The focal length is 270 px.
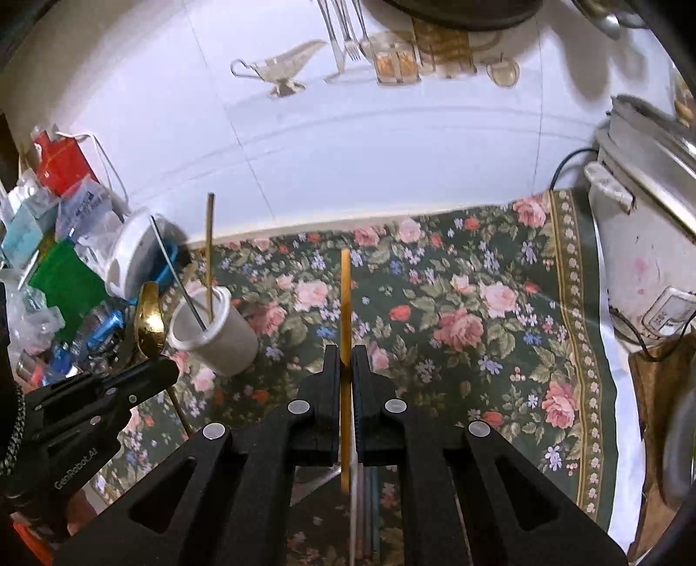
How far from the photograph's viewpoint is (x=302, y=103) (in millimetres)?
291

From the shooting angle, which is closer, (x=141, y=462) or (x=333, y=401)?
(x=333, y=401)

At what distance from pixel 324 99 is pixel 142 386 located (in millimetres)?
355

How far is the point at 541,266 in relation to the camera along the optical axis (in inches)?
10.70

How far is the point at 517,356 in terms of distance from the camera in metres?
0.25

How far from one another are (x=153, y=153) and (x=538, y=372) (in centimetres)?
66.7

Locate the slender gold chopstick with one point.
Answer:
(345, 305)

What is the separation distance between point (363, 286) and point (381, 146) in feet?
0.65

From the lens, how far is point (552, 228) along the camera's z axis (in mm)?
249

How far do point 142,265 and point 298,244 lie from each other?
0.32 m

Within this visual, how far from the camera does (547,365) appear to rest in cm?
22.7

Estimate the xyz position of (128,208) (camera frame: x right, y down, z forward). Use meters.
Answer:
(-0.499, -0.187, 0.467)

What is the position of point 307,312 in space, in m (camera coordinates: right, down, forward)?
(-0.044, 0.034, 0.366)

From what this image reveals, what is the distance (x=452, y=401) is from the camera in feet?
0.78

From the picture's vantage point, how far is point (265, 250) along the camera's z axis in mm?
480

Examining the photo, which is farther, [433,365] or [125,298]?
[125,298]

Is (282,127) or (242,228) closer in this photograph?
(282,127)

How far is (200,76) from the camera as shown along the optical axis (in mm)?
254
